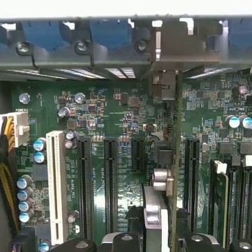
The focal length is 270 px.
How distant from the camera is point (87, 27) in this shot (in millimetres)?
92

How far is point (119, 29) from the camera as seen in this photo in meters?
0.081

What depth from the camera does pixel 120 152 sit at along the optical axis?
20.9 cm

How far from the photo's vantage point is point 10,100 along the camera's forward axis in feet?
0.707

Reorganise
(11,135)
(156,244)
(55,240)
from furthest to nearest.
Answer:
(55,240) → (11,135) → (156,244)

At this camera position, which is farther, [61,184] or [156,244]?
[61,184]

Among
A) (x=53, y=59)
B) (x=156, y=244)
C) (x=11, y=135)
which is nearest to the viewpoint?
(x=53, y=59)

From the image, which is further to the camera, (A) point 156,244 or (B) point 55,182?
(B) point 55,182

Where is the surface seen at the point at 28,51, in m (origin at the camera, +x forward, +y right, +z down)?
(0.096, -0.034, -0.026)

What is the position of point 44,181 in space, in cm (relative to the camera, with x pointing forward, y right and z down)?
(21.6, -6.3, 4.4)

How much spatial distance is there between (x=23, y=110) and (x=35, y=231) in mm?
97

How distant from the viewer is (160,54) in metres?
0.092

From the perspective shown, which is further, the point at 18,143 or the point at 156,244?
the point at 18,143

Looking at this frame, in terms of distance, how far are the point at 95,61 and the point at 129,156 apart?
4.86 inches

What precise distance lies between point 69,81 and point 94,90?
0.065 ft

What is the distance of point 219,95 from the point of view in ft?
0.656

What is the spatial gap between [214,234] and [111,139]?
11.0cm

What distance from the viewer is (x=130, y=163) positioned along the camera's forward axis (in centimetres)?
21.0

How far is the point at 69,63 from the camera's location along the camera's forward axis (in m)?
0.097

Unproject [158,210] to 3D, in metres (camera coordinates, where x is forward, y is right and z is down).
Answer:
(0.133, 0.016, 0.042)

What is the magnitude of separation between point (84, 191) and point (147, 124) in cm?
7.2

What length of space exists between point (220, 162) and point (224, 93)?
52mm

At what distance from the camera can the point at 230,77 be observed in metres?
0.198
